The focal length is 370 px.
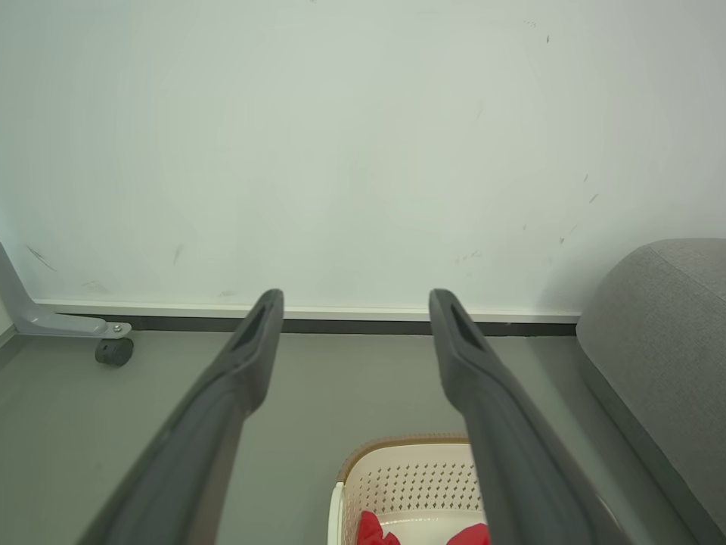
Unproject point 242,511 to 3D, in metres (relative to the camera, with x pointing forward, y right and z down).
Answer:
(0.494, -0.171, 0.340)

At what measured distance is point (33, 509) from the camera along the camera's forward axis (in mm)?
453

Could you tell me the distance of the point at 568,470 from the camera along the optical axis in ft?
0.21

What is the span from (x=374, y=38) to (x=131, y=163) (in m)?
0.44

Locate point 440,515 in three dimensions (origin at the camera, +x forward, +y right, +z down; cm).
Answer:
(51.8, 11.6, 35.9)

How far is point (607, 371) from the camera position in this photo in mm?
626

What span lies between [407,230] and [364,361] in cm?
28.6

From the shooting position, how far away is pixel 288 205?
2.170 ft

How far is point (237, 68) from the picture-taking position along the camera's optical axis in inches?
21.64

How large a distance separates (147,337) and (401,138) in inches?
25.07

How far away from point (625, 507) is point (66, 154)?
1066mm

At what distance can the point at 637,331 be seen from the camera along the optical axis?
1.896 feet

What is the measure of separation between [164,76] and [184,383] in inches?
20.28

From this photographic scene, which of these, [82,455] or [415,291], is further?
[415,291]

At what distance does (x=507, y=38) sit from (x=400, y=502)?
710 mm

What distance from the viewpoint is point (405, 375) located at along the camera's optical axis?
0.74 meters

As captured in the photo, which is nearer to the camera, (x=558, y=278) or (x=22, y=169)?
(x=22, y=169)

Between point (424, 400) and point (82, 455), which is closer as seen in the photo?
point (82, 455)

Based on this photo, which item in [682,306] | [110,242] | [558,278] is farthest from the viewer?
[558,278]

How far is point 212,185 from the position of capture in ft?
2.07

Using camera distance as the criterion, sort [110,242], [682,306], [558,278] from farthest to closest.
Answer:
[558,278], [110,242], [682,306]

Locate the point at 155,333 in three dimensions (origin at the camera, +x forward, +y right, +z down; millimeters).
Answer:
(752, -437, 129)

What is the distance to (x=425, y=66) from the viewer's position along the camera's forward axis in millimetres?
573
